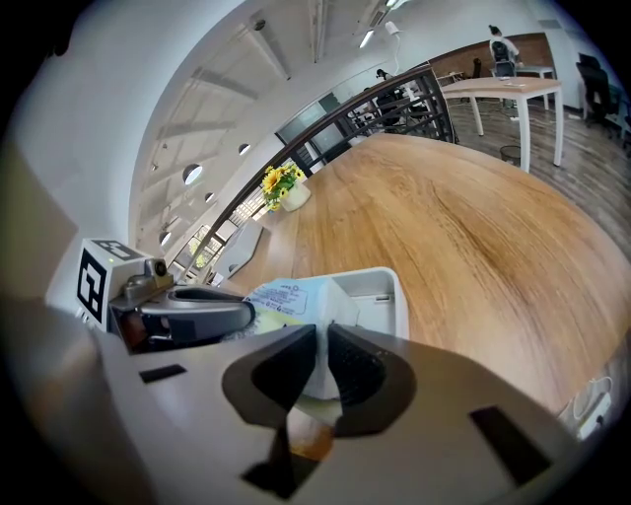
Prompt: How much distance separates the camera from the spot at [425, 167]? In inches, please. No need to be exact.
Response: 10 inches

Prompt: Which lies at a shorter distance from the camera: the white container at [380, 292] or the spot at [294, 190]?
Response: the white container at [380, 292]

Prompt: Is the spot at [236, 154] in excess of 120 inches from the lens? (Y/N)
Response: Y

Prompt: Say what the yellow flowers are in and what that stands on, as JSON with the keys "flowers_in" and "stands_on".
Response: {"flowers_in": "a white pot", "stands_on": "the wooden table"}

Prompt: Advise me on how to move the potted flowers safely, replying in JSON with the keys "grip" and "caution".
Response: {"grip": "hold the pot around its sides rather than by the flowers", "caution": "keep it upright and avoid crushing the petals"}

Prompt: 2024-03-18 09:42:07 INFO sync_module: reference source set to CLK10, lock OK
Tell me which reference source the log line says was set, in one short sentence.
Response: The reference source was set to CLK10.

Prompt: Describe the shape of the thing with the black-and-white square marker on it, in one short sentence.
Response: It is shaped like a box, with flat square faces.

